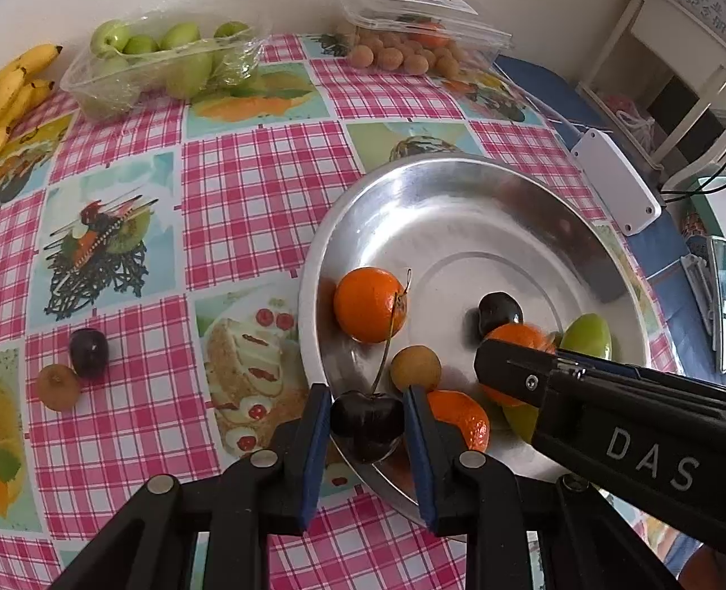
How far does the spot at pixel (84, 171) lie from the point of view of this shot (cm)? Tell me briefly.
Roughly 19.1 centimeters from the viewpoint.

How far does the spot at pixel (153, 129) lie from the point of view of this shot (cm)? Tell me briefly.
Roughly 21.8 centimeters from the viewpoint.

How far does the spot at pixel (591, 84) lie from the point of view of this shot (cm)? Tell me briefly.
Roughly 45.0 centimeters from the viewpoint.

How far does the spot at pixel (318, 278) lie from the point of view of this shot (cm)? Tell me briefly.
Roughly 15.7 centimeters from the viewpoint.

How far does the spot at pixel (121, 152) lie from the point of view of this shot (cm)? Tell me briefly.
Roughly 20.4 centimeters from the viewpoint.

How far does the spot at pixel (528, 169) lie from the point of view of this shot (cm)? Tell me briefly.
Roughly 28.0 centimeters from the viewpoint.

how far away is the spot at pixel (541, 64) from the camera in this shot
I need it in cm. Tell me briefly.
44.3 centimeters.

